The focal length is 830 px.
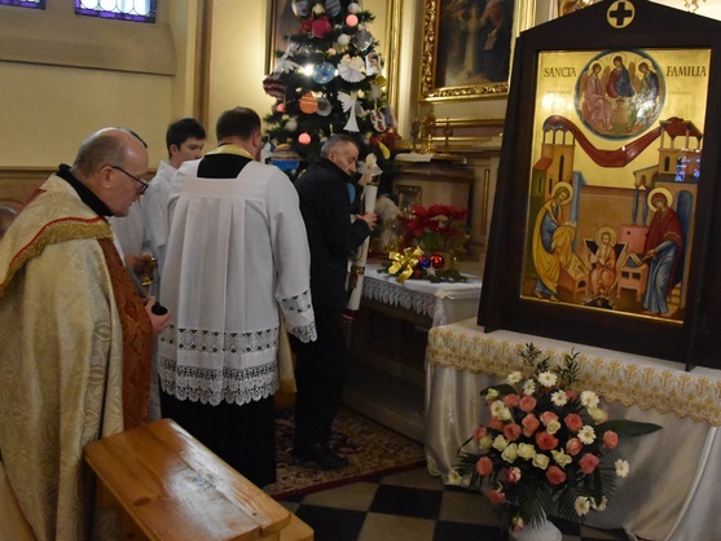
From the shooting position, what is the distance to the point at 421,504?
4050 mm

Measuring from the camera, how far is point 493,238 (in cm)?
391

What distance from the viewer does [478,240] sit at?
5.79 m

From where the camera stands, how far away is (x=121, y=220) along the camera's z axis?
4.39m

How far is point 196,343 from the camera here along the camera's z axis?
148 inches

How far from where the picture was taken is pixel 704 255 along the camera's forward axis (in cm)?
338

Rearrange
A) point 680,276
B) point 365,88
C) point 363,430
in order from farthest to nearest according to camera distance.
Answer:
1. point 365,88
2. point 363,430
3. point 680,276

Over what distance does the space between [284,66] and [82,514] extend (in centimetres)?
449

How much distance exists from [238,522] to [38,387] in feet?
2.84

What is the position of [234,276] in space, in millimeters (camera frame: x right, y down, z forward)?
(-557, 26, 3682)

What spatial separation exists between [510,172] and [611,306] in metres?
0.77

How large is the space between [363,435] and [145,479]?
309 centimetres

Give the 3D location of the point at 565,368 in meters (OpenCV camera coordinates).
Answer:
(0.92, 0.44, 3.69)

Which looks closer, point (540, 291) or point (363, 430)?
point (540, 291)

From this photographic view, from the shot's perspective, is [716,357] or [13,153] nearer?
[716,357]

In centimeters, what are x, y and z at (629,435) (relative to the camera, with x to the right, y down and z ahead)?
(115, 70, 352)

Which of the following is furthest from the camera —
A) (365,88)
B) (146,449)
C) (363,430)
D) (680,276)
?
(365,88)

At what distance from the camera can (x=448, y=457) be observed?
419 centimetres

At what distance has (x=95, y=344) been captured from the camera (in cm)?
234

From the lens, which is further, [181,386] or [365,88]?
[365,88]

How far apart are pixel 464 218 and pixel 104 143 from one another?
3.21 metres

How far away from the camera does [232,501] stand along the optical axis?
193 centimetres

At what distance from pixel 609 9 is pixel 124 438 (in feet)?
8.71
